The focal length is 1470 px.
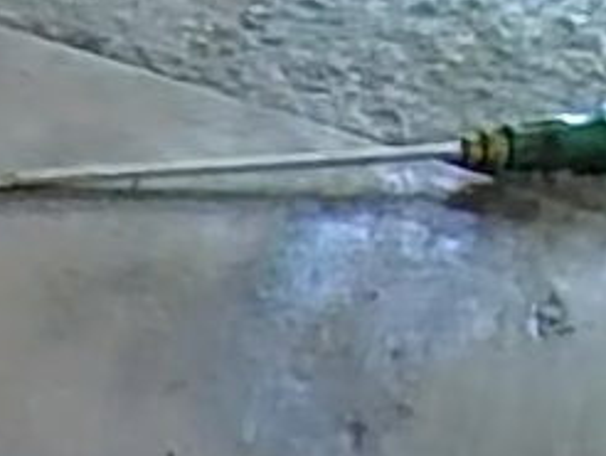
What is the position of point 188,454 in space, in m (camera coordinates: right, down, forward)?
(-0.050, 0.098, 0.631)

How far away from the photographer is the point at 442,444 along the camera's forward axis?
647 mm

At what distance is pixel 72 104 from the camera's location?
2.633 ft

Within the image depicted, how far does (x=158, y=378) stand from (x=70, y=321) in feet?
0.18

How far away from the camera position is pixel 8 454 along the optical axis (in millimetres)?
624

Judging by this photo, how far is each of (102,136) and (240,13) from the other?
156 mm

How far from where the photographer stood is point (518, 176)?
0.80m

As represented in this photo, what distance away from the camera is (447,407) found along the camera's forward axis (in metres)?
0.67

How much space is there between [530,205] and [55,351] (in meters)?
0.28

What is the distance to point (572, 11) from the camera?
92.4 centimetres

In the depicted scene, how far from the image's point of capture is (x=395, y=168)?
0.80 meters

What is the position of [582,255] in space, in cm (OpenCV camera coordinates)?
(14.3, 1.4, 76.2)

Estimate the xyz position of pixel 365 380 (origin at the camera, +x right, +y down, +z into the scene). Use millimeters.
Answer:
(29, 70, 672)

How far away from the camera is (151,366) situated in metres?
0.66

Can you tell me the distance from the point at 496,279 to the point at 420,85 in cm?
16.3

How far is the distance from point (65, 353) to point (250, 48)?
27.6 cm

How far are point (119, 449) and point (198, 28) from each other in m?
0.33

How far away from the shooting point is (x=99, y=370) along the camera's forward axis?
65.3 centimetres
